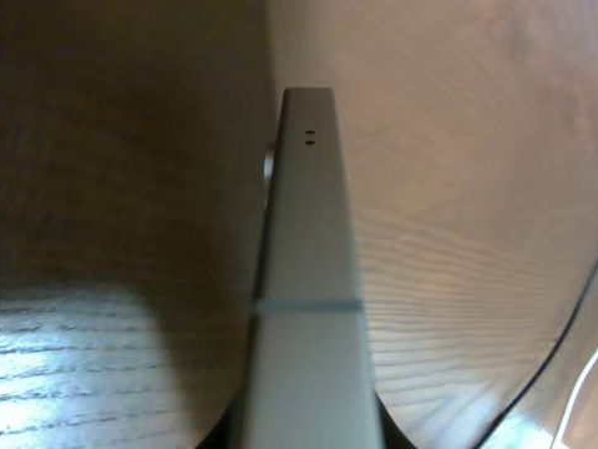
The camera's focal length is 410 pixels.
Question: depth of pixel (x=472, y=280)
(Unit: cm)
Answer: Pixel (x=472, y=280) is at a depth of 21.1 cm.

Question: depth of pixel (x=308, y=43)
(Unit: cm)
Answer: Pixel (x=308, y=43) is at a depth of 9.7 cm.

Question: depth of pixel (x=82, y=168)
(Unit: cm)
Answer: Pixel (x=82, y=168) is at a depth of 7.7 cm.

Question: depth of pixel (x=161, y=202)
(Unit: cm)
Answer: Pixel (x=161, y=202) is at a depth of 8.9 cm.

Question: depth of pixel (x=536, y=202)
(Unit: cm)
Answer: Pixel (x=536, y=202) is at a depth of 23.1 cm.

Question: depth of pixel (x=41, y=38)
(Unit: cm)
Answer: Pixel (x=41, y=38) is at a depth of 6.6 cm.

